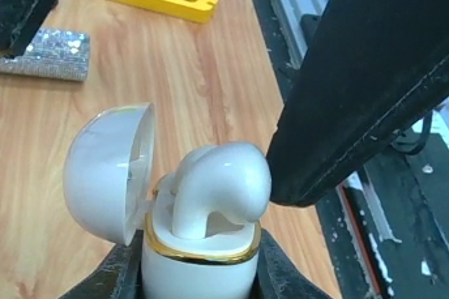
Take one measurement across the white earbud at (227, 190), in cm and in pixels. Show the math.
Actual size: about 1.7 cm
Edge pixels: (174, 190), (269, 190)
Apparent size = 269 - 174 = 95 px
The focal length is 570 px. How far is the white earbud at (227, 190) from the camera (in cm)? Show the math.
Distance from the camera = focal length * actual size / apparent size = 570 * 1.7 / 95 = 10.2 cm
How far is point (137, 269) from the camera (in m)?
0.11
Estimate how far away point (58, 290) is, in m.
0.34
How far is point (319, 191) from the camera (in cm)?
10.7
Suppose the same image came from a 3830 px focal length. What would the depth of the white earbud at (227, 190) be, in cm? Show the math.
Distance from the camera = focal length * actual size / apparent size = 3830 * 1.7 / 95 = 68.5 cm
